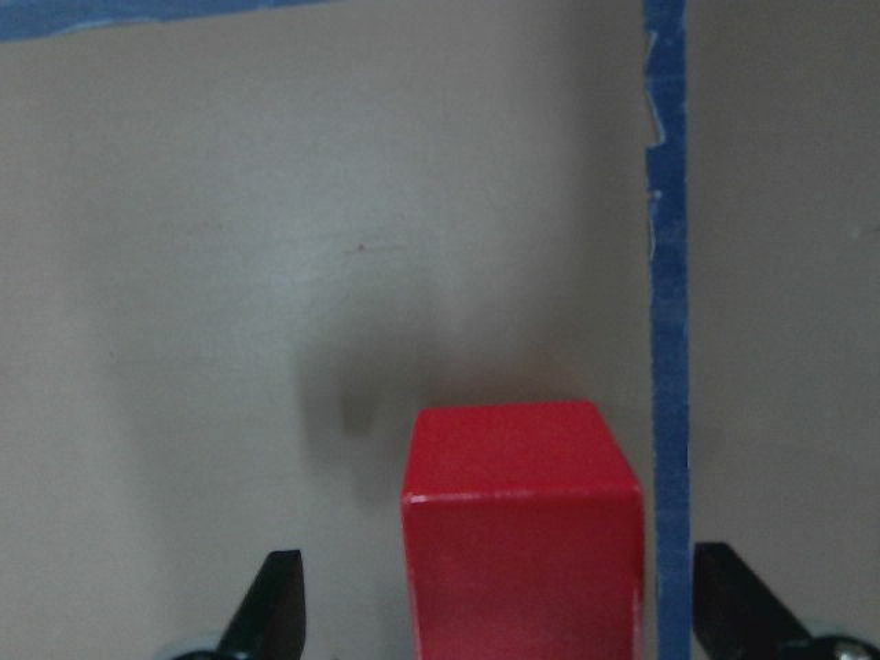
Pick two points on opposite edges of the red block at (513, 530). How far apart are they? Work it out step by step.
Physical size ≈ 4.8 cm
Edges: (403, 530), (644, 530)
Size in pixels = 644 - 403 = 241 px
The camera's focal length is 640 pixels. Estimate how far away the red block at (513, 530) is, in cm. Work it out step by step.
Depth = focal length · physical size / size in pixels = 640 · 4.8 / 241 = 12.7 cm
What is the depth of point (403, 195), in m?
0.163
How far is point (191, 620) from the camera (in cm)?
19.7
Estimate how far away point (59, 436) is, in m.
0.182
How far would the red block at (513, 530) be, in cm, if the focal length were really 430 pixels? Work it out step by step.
Depth = focal length · physical size / size in pixels = 430 · 4.8 / 241 = 8.6 cm
